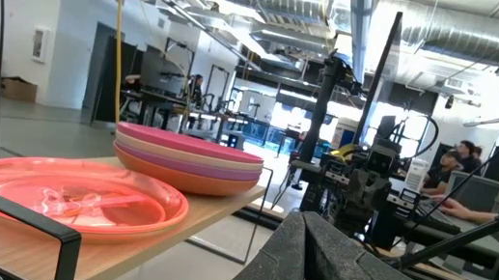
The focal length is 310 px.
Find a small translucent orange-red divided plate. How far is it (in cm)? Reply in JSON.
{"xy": [103, 199], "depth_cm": 27.4}
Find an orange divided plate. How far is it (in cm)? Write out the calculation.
Location: (193, 183)
Edges: (122, 162), (243, 191)
Apparent span = √((243 − 122)² + (191 − 162)²) = 124 px
Physical span ≈ 14.4 cm
Depth = focal length × physical span / apparent span = 310 × 14.4 / 124 = 36.0 cm
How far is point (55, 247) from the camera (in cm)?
19.1
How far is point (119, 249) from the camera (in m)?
0.208
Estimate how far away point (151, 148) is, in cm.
33.5
